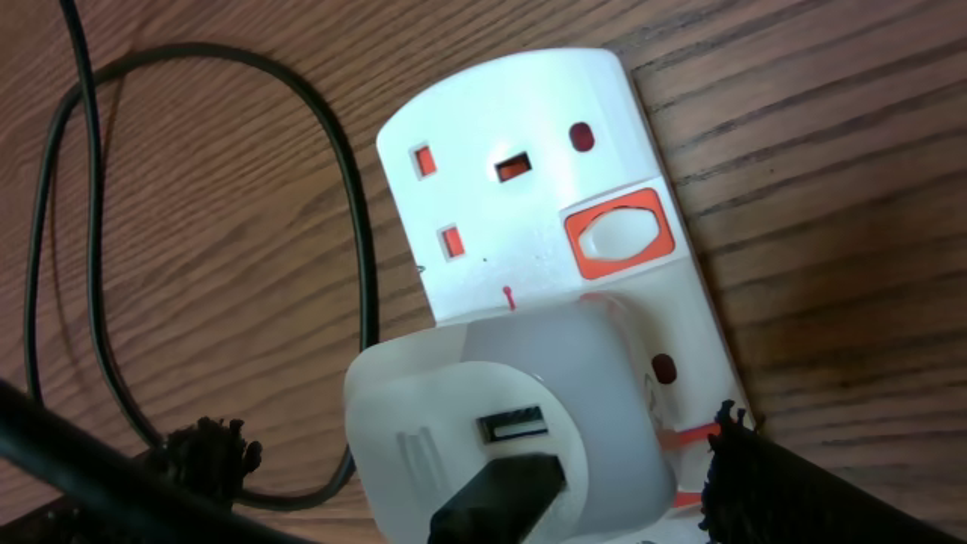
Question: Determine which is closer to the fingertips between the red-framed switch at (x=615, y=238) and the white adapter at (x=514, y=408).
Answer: The white adapter

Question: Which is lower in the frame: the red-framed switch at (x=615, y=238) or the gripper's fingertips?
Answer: The gripper's fingertips

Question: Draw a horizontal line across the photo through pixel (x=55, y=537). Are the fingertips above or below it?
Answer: Above

